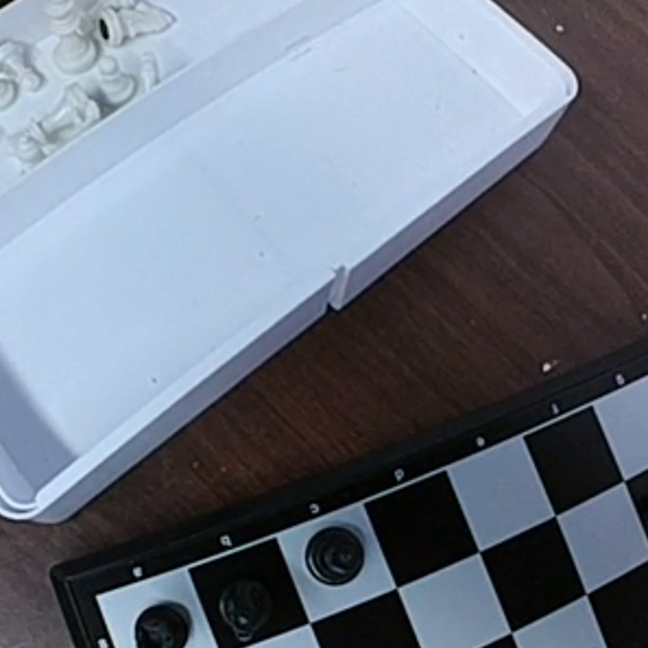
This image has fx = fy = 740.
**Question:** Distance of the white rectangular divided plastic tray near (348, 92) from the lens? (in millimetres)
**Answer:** Roughly 312mm

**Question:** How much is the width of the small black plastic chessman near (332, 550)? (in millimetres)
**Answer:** Roughly 19mm

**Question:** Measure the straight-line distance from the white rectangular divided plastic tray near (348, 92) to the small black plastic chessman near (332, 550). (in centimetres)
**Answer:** Roughly 19.1cm

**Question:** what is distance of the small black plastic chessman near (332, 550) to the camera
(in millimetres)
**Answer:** Roughly 237mm

